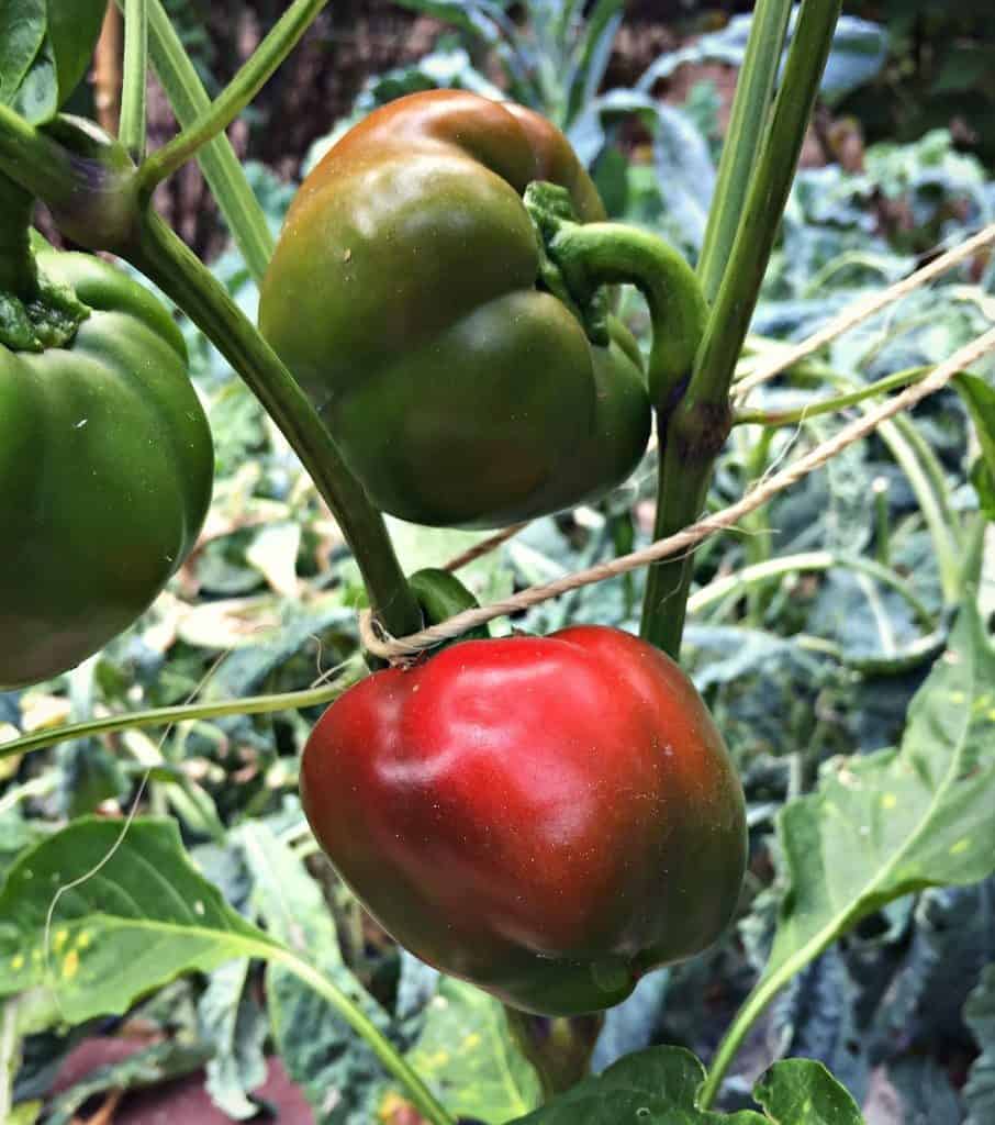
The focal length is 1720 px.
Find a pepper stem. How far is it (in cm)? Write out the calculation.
Position in the image: (283, 412)
Endpoints: (145, 213), (418, 627)
Apparent span = √((418 - 145)² + (627 - 213)²) = 496 px
Actual span ≈ 8.4 cm
Depth = focal length × actual span / apparent span = 1720 × 8.4 / 496 = 29.1 cm
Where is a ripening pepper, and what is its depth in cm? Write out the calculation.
Position in the image: (534, 814)
Endpoints: (304, 754), (744, 865)
Apparent span = √((744 - 304)² + (865 - 754)²) = 454 px
Actual span ≈ 8.3 cm
Depth = focal length × actual span / apparent span = 1720 × 8.3 / 454 = 31.4 cm
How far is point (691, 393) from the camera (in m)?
0.327
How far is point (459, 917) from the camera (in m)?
0.315
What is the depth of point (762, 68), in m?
0.343
